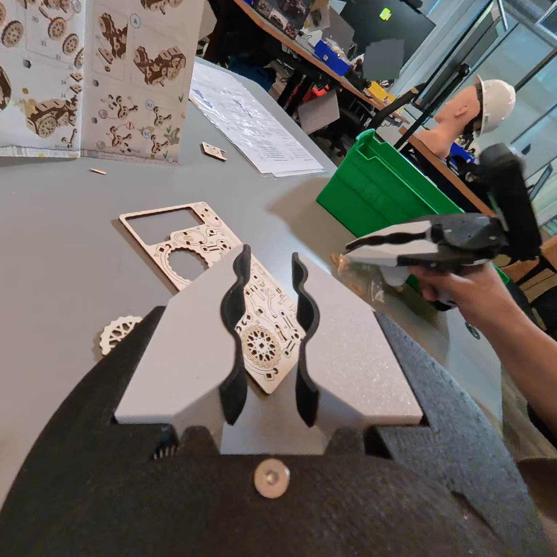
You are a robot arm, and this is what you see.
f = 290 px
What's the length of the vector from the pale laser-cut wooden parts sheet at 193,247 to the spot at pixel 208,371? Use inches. 7.0 inches.
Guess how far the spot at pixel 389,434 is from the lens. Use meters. 0.061 meters.
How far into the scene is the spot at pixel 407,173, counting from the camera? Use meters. 0.564 meters.
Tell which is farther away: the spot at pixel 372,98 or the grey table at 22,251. The spot at pixel 372,98.
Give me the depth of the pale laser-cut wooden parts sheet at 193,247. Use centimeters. 23.6 centimeters.
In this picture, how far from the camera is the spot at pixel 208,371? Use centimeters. 7.3 centimeters.
